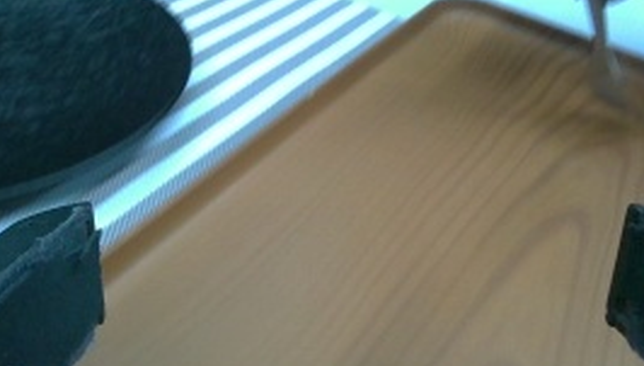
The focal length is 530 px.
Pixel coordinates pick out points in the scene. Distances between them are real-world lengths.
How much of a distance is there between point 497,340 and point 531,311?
22 mm

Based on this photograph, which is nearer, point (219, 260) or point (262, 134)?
point (219, 260)

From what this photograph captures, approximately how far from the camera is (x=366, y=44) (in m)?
0.355

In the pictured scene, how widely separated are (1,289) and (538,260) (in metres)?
0.217

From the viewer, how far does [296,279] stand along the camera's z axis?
0.209 m

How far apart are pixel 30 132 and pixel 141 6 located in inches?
4.44

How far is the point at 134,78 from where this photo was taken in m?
0.273

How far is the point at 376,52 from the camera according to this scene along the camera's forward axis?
326mm

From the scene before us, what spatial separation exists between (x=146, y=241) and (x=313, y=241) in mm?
69

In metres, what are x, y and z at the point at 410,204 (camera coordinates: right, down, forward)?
(0.041, 0.010, 0.246)

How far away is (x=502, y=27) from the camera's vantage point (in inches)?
15.08

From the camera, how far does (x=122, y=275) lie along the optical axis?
20.1 centimetres

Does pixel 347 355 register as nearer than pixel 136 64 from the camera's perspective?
Yes

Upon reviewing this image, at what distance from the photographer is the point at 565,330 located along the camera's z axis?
0.677ft

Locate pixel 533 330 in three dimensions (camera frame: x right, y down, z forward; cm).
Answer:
(8.2, 5.7, 20.5)

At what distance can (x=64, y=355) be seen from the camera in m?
0.074

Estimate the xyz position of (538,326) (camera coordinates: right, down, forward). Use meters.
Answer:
(0.085, 0.056, 0.207)

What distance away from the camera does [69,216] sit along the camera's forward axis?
77mm

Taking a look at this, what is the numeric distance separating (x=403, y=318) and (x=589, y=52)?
0.875ft

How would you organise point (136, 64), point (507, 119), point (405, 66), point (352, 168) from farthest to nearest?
1. point (405, 66)
2. point (507, 119)
3. point (136, 64)
4. point (352, 168)

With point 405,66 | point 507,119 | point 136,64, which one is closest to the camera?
point 136,64

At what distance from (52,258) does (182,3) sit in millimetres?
334
